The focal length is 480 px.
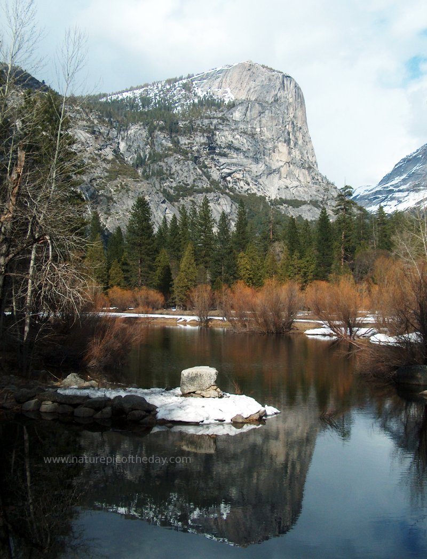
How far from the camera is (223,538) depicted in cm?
711

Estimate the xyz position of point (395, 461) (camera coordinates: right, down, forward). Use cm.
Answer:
(414, 413, 1087)

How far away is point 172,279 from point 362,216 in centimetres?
3468

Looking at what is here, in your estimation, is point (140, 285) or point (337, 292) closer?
point (337, 292)

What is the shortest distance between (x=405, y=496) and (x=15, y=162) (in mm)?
14741

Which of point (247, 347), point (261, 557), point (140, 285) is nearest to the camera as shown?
point (261, 557)

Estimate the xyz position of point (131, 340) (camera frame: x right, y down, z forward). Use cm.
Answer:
(-394, 295, 2294)

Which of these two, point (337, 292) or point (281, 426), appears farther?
point (337, 292)

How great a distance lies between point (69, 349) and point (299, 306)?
24.6m

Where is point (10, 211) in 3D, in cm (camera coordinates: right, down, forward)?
(-435, -147, 1026)

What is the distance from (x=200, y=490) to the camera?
8.74 metres

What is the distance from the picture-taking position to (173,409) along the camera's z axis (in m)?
13.3

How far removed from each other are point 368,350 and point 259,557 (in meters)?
16.3

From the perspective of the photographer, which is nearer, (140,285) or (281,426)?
(281,426)

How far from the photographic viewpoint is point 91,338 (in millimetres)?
20625

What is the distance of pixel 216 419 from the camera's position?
13234 millimetres

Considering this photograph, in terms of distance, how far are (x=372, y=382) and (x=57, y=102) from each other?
59.0ft

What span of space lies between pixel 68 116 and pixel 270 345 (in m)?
19.0

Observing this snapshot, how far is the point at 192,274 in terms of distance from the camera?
59500mm

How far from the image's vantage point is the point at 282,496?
340 inches

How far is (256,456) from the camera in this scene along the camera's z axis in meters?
10.6

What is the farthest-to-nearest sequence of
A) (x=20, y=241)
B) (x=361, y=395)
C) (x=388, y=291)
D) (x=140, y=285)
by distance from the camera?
(x=140, y=285), (x=388, y=291), (x=361, y=395), (x=20, y=241)

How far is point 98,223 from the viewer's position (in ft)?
233
